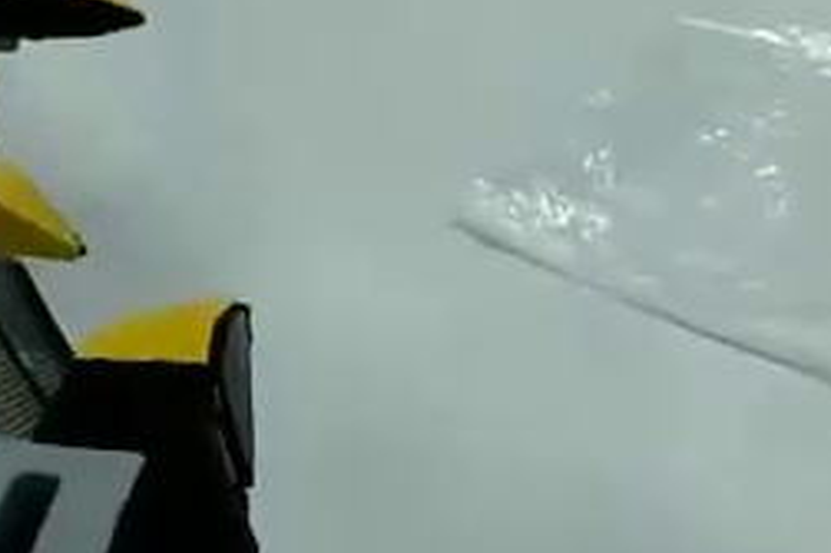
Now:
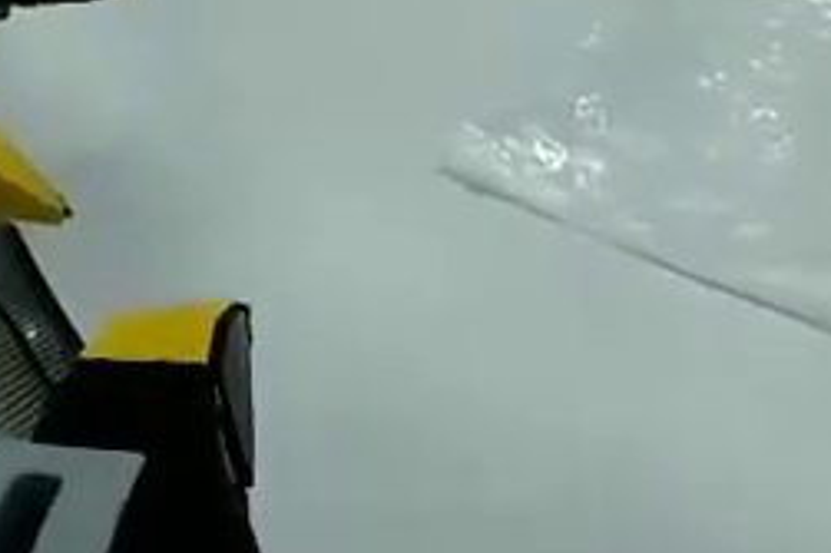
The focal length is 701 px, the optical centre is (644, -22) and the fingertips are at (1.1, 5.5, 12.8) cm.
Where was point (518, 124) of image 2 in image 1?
[526, 179]
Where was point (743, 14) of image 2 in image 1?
[746, 72]
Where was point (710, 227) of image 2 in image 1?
[714, 281]
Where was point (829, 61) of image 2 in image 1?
[830, 118]
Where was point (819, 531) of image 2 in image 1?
out of view
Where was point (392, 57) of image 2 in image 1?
[400, 109]
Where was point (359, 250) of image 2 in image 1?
[367, 295]
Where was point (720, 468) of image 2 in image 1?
[721, 513]
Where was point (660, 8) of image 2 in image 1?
[664, 65]
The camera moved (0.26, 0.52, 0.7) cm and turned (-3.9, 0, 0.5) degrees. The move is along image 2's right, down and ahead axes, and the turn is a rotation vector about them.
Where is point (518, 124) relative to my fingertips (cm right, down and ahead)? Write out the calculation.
Same point in image 1: (526, 179)
Lens distortion: too large to triangulate
Depth by eye ≈ 29.7 cm
Right of the camera ≈ -5.5 cm
Down from the camera ≈ 6.3 cm
From the fingertips = (right, down, depth) - fingertips = (-5.5, 6.3, 29.7) - (1.1, 5.5, 12.8) = (-6.6, 0.8, 16.9) cm
Is that point where the fingertips would close? no
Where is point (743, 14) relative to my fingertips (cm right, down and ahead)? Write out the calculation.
Same point in image 1: (746, 72)
Lens distortion: small
Without the rotation = (746, 72) rotated by (3.9, 0, -0.5) degrees = (746, 23)
Parallax in y = 23 - 14 = 9 px, too small to triangulate
Depth by eye ≈ 36.9 cm
Right of the camera = (x - centre x) · depth / focal length = (743 - 644) · 36.9 / 701 = 5.2 cm
Down from the camera = (y - centre y) · depth / focal length = (14 - (-22)) · 36.9 / 701 = 1.9 cm
From the fingertips = (right, down, depth) - fingertips = (5.2, 1.9, 36.9) - (1.1, 5.5, 12.8) = (4.1, -3.6, 24.1) cm
Is that point where the fingertips would close? no
